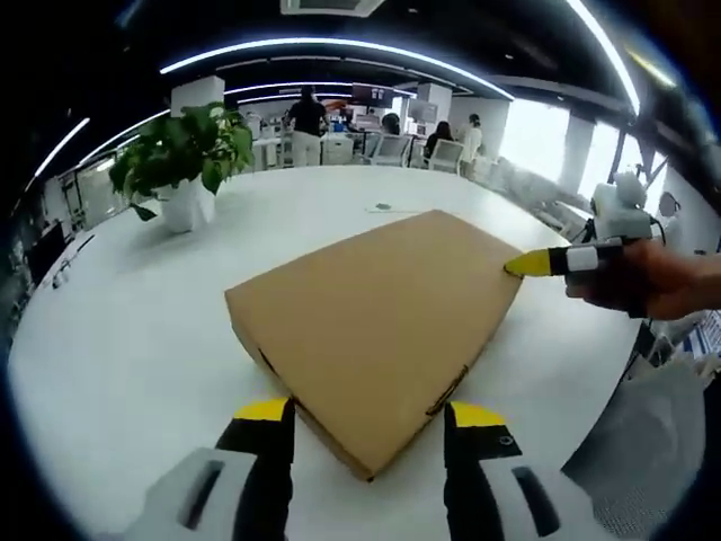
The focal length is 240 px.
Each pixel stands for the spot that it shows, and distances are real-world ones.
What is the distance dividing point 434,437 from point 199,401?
21.9cm

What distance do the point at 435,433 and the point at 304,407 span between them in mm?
134

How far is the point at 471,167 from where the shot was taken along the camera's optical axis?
2.93m

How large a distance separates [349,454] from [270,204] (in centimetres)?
58.6

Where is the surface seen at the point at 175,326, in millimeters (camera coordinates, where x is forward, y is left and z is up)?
(225, 251, -42)

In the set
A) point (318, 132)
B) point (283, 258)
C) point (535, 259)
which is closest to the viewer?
point (535, 259)

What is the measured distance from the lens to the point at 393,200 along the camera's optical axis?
2.012 ft

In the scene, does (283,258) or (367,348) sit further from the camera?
(283,258)

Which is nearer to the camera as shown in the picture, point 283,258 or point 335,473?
point 335,473

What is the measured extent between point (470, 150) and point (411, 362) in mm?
3538

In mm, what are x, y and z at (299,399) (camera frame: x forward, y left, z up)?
(101, 34, -50)

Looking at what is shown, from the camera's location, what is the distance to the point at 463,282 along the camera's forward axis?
0.18 meters

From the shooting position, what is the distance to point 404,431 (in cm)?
9.3

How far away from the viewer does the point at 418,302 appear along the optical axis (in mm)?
157

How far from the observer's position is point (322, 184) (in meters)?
0.69

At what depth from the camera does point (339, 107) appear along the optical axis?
449.1 cm

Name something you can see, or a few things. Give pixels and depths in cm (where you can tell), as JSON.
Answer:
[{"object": "wide white table", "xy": [124, 338]}, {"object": "white pot", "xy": [187, 209], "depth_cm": 37.7}]

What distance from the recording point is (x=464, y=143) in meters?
2.61
